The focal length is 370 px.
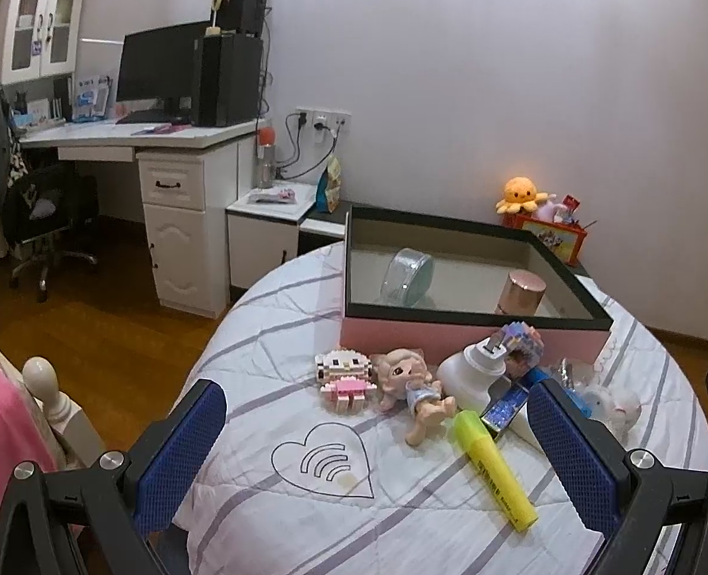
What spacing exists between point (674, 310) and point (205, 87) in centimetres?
258.1

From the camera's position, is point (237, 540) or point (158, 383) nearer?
point (237, 540)

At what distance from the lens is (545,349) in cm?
31.7

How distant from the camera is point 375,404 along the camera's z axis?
276 millimetres

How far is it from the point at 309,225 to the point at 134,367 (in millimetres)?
842

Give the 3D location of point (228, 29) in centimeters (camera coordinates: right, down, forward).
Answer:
(-48.3, -95.0, 104.8)

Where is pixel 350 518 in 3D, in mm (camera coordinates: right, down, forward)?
(-4, 140, 189)

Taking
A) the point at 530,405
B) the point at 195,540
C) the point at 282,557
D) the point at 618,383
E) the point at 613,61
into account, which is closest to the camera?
the point at 530,405

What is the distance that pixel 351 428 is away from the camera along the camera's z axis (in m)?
0.246

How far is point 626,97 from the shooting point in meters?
1.086

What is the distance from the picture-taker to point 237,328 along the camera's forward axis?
33.1 centimetres

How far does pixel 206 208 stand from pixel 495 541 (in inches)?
49.10

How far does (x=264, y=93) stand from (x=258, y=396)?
1522 mm

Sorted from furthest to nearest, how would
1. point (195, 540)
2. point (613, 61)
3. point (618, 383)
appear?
point (613, 61) > point (618, 383) > point (195, 540)

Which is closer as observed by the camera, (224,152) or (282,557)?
(282,557)

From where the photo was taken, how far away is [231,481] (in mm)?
203

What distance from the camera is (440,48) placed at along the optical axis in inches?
47.08

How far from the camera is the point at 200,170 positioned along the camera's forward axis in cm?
108.3

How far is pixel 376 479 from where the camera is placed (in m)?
0.216

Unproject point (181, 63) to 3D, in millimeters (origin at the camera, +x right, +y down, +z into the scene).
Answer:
(-765, -958, 1235)

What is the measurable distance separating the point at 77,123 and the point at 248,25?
1.247 m

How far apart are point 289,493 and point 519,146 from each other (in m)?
1.526

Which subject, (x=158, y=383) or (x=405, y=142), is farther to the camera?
(x=405, y=142)
